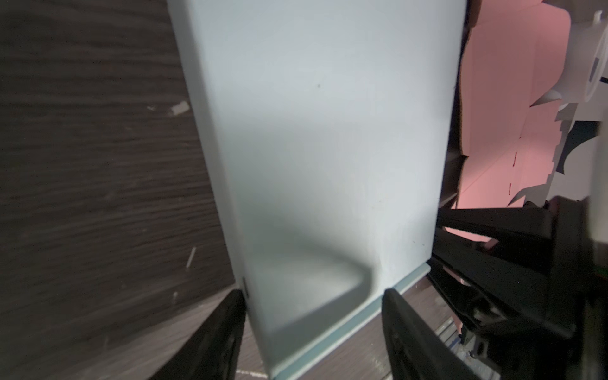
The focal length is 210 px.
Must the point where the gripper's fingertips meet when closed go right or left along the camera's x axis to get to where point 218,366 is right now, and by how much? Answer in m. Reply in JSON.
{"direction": "left", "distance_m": 0.032}

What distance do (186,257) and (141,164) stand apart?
40mm

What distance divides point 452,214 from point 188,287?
6.11 inches

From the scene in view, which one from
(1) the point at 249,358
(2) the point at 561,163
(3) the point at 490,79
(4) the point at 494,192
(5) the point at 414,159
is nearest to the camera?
(5) the point at 414,159

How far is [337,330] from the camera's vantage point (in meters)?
0.093

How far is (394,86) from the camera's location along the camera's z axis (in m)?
0.079

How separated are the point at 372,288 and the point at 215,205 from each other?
0.261 feet

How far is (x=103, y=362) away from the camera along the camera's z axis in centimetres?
8.3

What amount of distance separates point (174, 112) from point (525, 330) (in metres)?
0.180

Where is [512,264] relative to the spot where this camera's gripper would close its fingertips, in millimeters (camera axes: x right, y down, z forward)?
(101, -12, 12)

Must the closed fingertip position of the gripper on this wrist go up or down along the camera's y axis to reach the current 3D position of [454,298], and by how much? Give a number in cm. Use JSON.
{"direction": "down", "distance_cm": 2.2}

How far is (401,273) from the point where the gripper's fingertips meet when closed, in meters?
0.052

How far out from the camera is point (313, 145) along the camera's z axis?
0.221 feet

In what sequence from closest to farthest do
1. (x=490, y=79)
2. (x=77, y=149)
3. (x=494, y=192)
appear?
(x=77, y=149)
(x=490, y=79)
(x=494, y=192)

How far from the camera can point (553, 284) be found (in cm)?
9.6

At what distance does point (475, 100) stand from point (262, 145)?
0.215 meters

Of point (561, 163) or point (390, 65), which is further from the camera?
point (561, 163)

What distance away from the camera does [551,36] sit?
9.67 inches

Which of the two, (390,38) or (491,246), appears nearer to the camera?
(390,38)

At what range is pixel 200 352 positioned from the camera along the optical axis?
6.1cm

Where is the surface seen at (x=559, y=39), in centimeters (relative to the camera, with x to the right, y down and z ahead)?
(28.7, -15.4, 24.5)

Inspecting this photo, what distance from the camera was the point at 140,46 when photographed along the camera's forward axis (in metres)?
0.067

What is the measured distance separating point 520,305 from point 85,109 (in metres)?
0.181

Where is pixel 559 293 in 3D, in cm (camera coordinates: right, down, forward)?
(10.9, 4.7, 9.4)

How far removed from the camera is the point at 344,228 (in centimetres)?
8.1

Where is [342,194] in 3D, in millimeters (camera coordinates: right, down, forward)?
(11, 5, 77)

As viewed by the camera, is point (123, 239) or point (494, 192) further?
point (494, 192)
